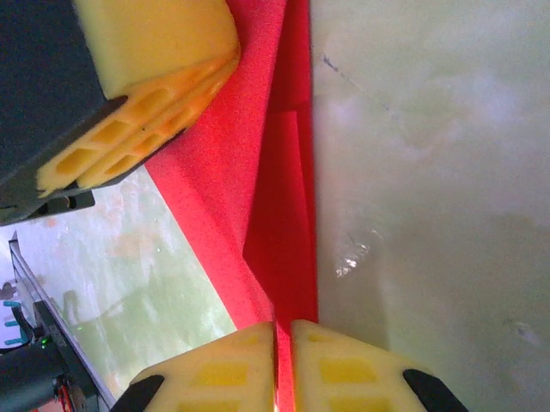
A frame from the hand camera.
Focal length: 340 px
Query: Give me the direct distance from the spot at pixel (475,287) to the spot at pixel (36,368). Report lengths in cm.
Result: About 39.9 centimetres.
Query: Give me the direct distance from the spot at pixel (216,99) to the spot at pixel (169,61). Report lengths in cm.
Result: About 3.1 centimetres.
Query: Give me the direct distance from the spot at pixel (388,111) to the spot at pixel (9,117). Report lengths in cm.
Result: About 7.4 centimetres.
Query: How far back from the lens is the spot at pixel (169,61) (cm)?
Result: Roughly 6.8 centimetres from the viewpoint.
Query: From the camera's point of view, is the spot at pixel (216,99) or the spot at pixel (475,287) farther away?
Result: I'd go with the spot at pixel (216,99).
Query: How far does the camera sit from the spot at pixel (36,368) (cm)?
Result: Close to 31.9 centimetres.
Query: What depth does the camera see the spot at pixel (9,117) at (cm)?
Result: That's 6.3 centimetres.
